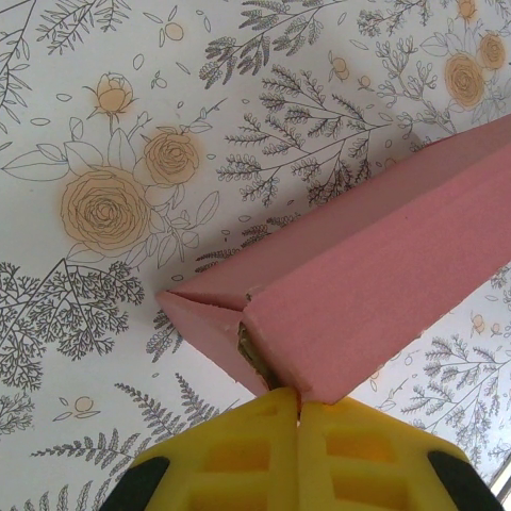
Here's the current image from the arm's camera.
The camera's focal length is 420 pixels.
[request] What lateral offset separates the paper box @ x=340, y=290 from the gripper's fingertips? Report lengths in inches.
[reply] 0.4 in right
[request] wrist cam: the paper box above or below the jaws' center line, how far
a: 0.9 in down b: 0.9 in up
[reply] b
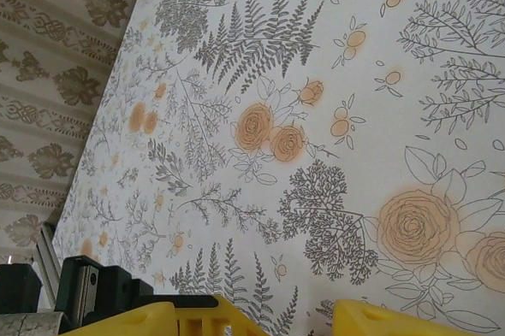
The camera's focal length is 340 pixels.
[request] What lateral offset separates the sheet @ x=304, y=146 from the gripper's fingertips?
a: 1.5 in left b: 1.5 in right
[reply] b
